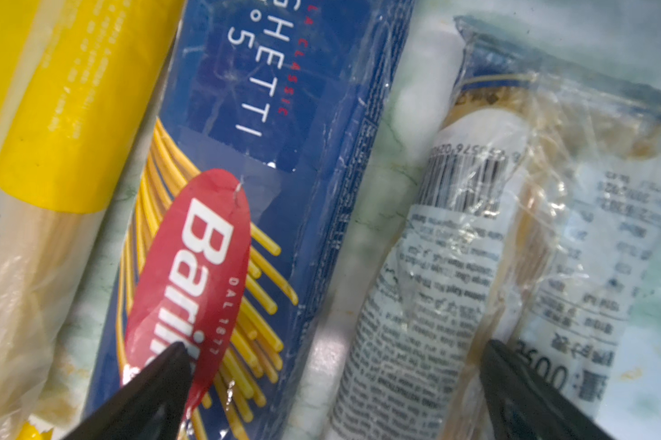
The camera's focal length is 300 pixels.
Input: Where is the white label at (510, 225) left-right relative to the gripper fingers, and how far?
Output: right by 5.4 centimeters
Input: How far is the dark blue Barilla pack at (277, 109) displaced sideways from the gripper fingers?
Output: left by 1.6 centimeters
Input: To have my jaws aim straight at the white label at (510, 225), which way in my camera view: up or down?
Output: up
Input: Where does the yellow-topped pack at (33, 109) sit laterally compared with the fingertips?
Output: left by 10.8 centimeters
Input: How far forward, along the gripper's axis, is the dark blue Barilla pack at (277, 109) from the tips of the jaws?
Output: 3.3 centimeters
